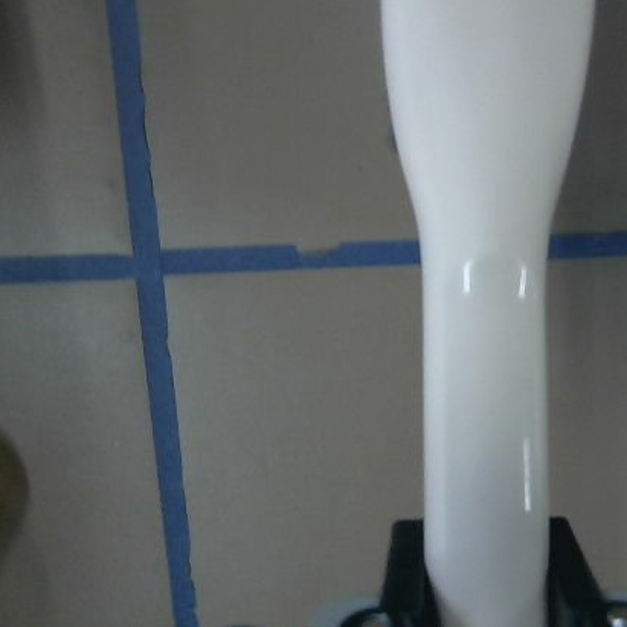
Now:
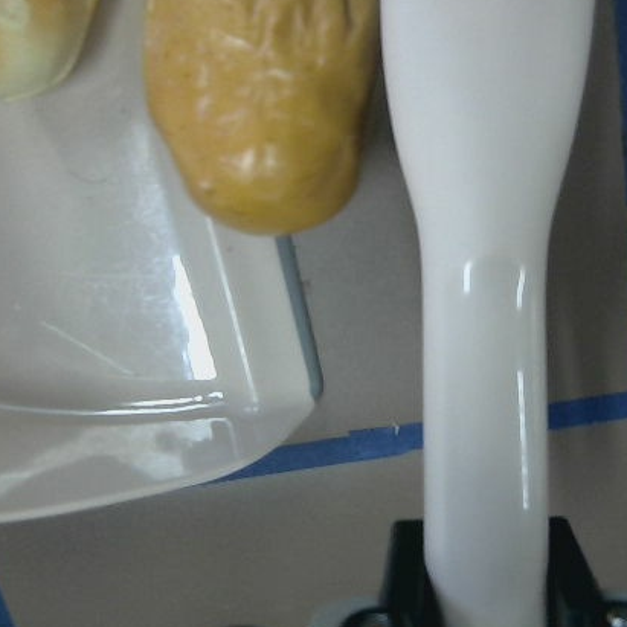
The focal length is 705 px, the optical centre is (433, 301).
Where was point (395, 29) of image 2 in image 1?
moved
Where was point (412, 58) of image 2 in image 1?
moved
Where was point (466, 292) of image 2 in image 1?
moved
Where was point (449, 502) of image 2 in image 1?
moved
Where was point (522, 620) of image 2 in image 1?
moved
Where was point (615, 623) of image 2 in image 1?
on the gripper
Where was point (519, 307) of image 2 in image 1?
moved
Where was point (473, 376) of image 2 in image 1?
moved
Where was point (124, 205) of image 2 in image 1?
out of view
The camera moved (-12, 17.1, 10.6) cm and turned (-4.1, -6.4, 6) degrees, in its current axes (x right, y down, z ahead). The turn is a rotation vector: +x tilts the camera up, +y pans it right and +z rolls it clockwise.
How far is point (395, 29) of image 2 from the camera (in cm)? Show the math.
In image 1: it moved, so can't triangulate
Estimated depth ≈ 13.5 cm
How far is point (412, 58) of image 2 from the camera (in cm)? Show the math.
In image 1: it moved, so can't triangulate
Estimated depth ≈ 13.4 cm
